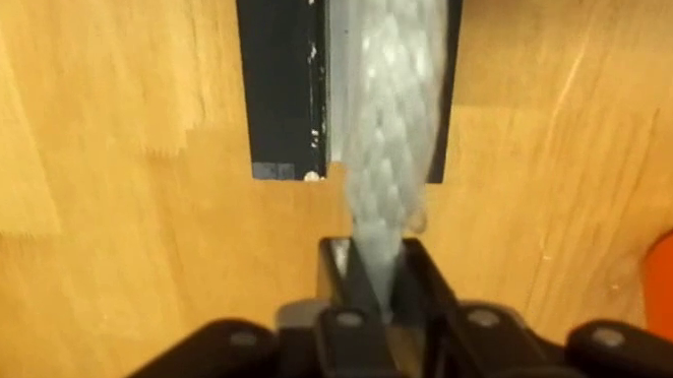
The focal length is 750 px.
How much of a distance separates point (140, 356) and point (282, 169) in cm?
23.5

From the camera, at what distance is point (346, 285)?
0.15 m

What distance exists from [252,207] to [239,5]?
0.15 metres

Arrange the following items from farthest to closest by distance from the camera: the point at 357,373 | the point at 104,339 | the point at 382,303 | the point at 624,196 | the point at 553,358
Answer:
1. the point at 104,339
2. the point at 624,196
3. the point at 382,303
4. the point at 553,358
5. the point at 357,373

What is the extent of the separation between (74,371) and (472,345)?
0.40 m

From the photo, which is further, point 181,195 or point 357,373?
point 181,195

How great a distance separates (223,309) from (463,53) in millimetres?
199

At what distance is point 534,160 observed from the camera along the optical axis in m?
0.33

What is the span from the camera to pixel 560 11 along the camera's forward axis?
0.933 feet

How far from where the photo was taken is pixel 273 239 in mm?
371

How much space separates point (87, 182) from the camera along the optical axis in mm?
361

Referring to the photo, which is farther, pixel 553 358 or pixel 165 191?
pixel 165 191

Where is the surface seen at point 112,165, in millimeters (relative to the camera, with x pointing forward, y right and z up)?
(352, -109, 12)

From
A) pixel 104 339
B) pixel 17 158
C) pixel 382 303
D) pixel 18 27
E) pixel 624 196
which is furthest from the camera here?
pixel 104 339

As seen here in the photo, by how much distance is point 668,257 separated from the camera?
1.094 feet

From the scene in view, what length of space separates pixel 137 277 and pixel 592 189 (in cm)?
23.3

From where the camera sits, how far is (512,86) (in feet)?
1.00

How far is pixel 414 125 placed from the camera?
151mm

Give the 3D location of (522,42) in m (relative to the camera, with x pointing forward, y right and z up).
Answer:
(0.293, 0.068, 0.055)

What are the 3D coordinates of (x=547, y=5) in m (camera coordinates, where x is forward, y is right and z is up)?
(0.283, 0.075, 0.066)

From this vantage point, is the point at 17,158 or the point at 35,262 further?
the point at 35,262

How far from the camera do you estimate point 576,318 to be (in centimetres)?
38.4

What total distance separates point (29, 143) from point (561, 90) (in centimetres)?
24.0
